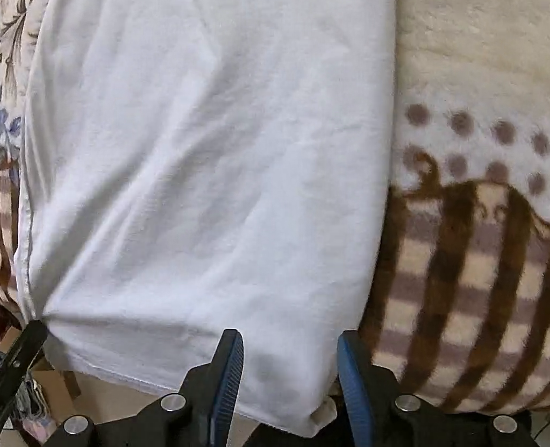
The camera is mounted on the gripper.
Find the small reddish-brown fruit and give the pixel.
This image doesn't seem to have a small reddish-brown fruit in it.
By how much does the camera's distance to the point at (152,178) exceed its distance to the fleecy blanket seen at (534,51)? Answer in a sentence.
The depth of the point at (152,178) exceeds that of the fleecy blanket seen at (534,51) by 7.3 cm.
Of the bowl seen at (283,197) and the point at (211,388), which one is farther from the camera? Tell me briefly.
I can't find the bowl in this picture.
Point to the white cloth.
(206,132)
quick q: the point at (55,71) under 50 cm from the cam?
yes
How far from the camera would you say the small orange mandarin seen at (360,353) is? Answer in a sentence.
I don't see the small orange mandarin anywhere in the frame.
Checking: how far is the point at (449,251) from my camera right now? Answer in a sentence.
The range from the camera to the point at (449,251) is 14.5 cm.
